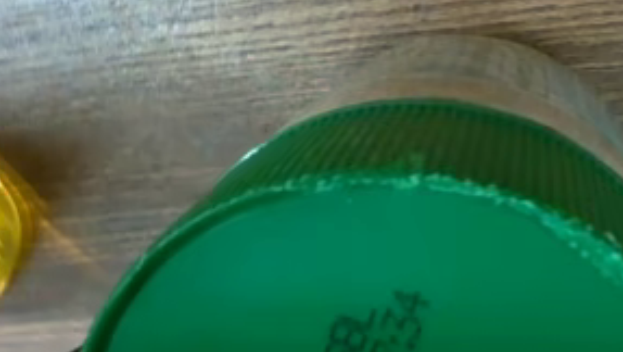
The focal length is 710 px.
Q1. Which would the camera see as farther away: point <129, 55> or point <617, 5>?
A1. point <129, 55>

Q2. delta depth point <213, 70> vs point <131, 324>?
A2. 81 mm

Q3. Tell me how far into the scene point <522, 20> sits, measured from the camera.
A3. 130 mm

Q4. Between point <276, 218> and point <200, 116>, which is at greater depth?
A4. point <200, 116>

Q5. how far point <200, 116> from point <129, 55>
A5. 20 mm

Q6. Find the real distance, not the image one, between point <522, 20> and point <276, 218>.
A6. 86 mm

